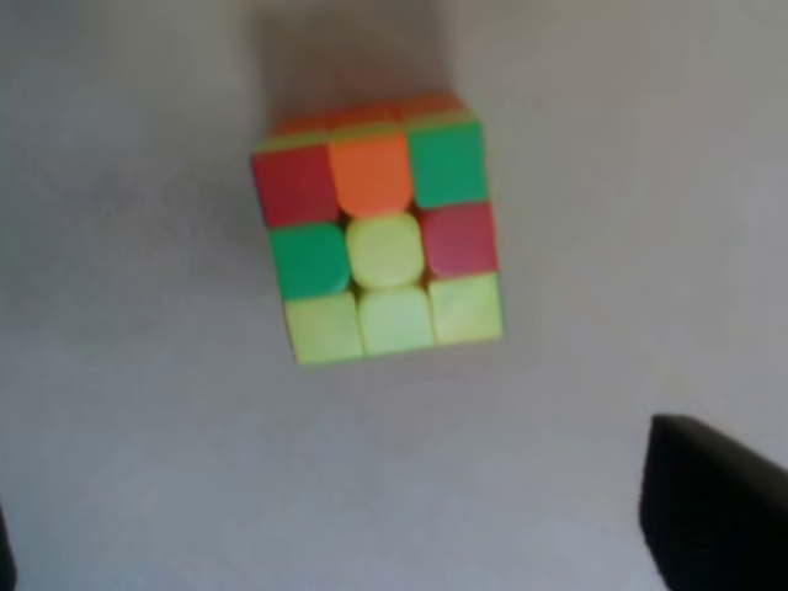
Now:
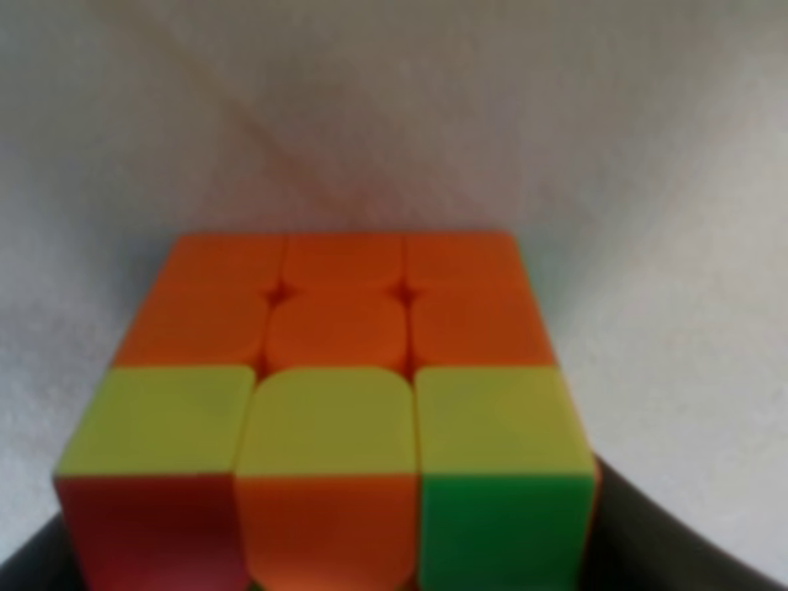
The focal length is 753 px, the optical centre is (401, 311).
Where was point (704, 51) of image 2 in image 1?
out of view
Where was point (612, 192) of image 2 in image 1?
[505, 63]
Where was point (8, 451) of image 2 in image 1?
[179, 275]
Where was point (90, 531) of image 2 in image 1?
[260, 198]
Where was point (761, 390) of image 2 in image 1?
[622, 184]
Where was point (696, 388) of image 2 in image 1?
[582, 187]
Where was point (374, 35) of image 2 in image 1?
out of view
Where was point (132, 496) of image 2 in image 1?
[279, 174]
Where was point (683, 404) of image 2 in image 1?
[577, 200]
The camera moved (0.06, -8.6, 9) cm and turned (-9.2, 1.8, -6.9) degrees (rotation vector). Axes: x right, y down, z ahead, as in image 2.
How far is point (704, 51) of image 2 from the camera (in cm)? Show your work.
In image 1: out of view, so can't triangulate
Depth: about 11.2 cm
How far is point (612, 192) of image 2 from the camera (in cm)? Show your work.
In image 1: (505, 63)
Lens distortion: small
With the camera's turn undone = (505, 63) rotated by (9.2, -1.8, 6.9) degrees = (526, -64)
Shift in y = -64 - 192 = -256 px
Pixels from centre = -64 - 311 = -375 px
Depth = (focal length * move down - pixels from centre * move ahead) / shift = (753 * (-8.6) - (-375) * 9) / (-256) = (-6475.8 - (-3375)) / (-256) = -3100.8 / (-256) = 12.1 cm
